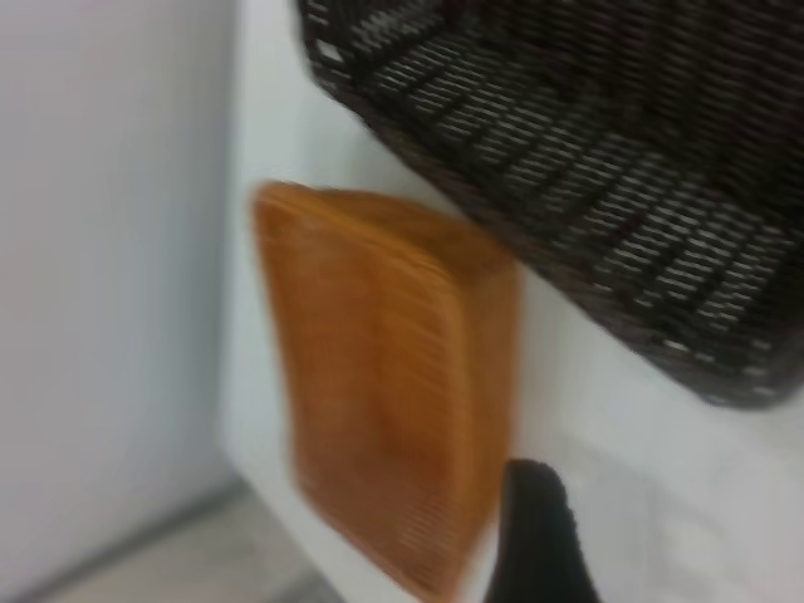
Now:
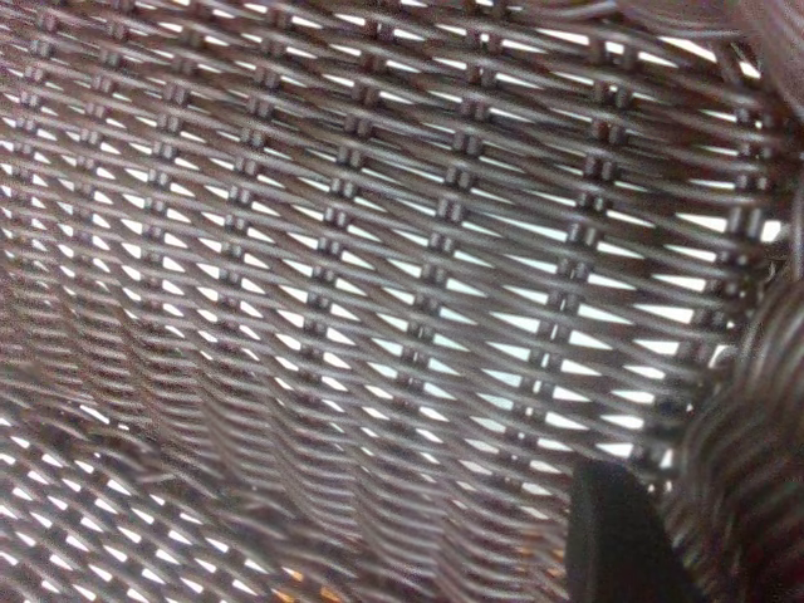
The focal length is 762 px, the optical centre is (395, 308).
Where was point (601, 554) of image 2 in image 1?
on the gripper
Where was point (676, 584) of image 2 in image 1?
on the gripper
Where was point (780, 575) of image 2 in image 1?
on the gripper
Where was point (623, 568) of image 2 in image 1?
on the gripper
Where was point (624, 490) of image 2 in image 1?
on the gripper
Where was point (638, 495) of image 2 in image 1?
on the gripper
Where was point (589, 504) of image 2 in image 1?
on the gripper
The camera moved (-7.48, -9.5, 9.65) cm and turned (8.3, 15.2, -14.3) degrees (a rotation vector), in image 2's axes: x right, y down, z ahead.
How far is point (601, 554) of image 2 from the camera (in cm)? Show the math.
In image 1: it moves with the camera, so can't triangulate
Depth ~ 9.4 cm
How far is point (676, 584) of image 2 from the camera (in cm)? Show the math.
In image 1: it moves with the camera, so can't triangulate
Depth ~ 8.7 cm
